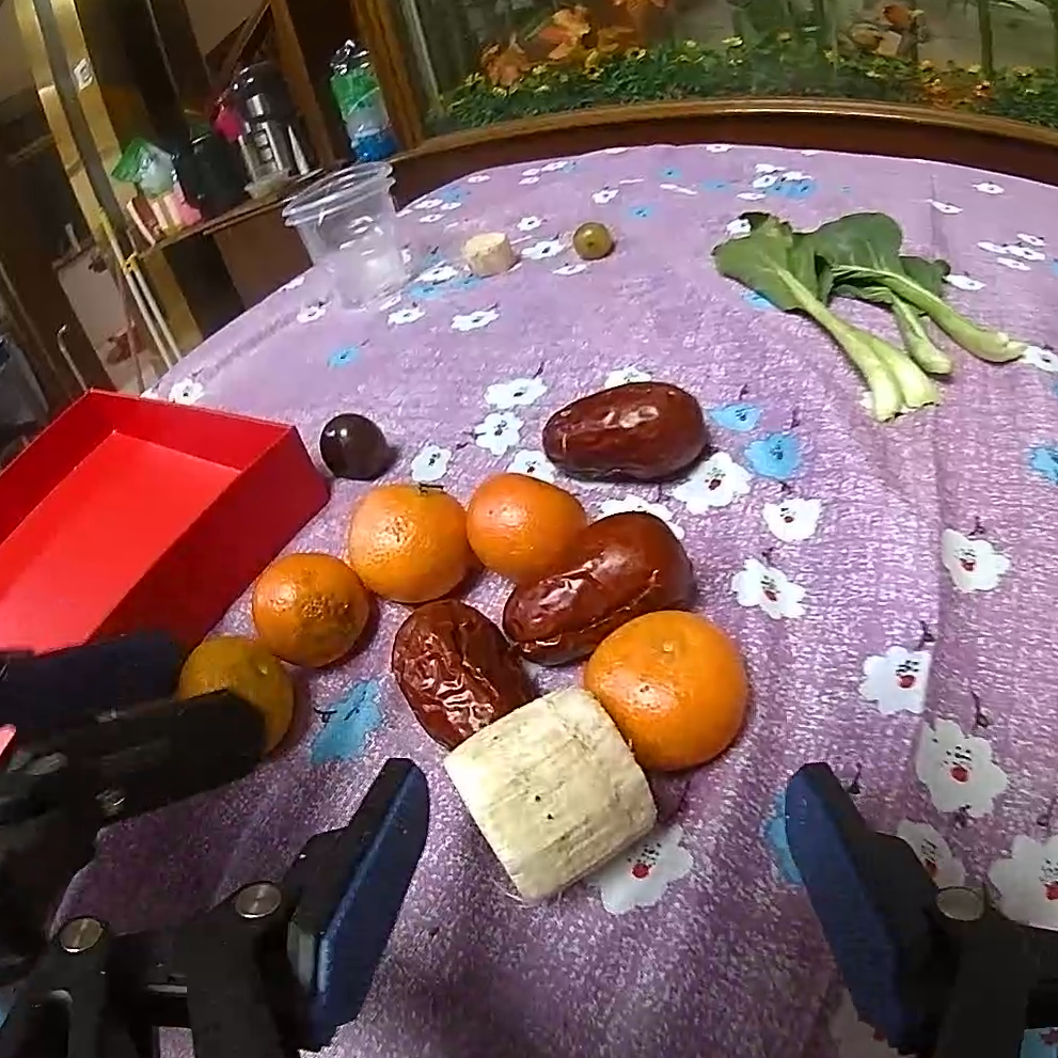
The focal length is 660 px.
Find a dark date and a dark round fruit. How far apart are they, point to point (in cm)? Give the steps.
Dark date: pixel (456, 668), depth ≈ 14.0 cm
Dark round fruit: pixel (356, 451), depth ≈ 22.7 cm
Difference in the image plane ≈ 9.2 cm
Depth difference = 22.7 − 14.0 = 8.7 cm
Distance = √(difference in the image plane² + depth difference²) = √(9.2² + 8.7²) = 12.7 cm
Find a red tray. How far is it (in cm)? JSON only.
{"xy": [136, 514], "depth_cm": 25.0}
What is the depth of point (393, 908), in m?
0.090
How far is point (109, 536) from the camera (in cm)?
24.3
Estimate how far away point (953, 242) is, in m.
0.317
